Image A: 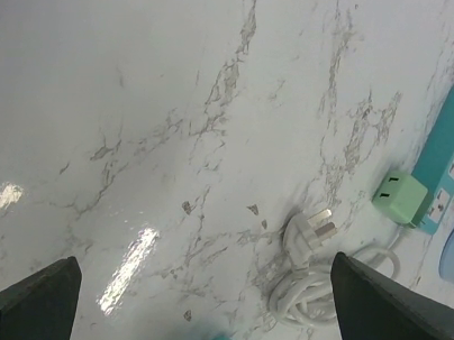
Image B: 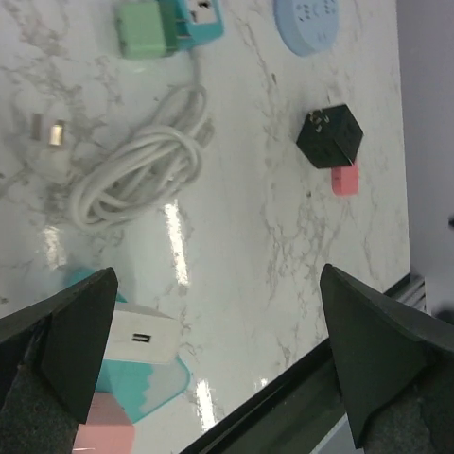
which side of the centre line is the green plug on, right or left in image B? left
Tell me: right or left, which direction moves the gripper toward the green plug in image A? right
